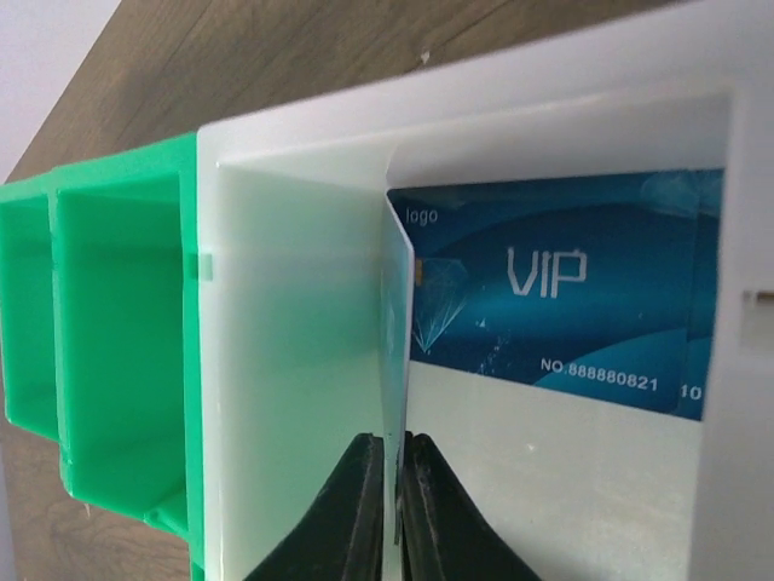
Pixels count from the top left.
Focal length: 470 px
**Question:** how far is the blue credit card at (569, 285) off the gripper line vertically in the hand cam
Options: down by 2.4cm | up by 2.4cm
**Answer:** up by 2.4cm

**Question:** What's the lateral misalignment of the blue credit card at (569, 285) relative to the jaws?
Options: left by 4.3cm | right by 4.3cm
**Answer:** right by 4.3cm

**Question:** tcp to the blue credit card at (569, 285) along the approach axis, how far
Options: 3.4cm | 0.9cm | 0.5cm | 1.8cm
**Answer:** 3.4cm

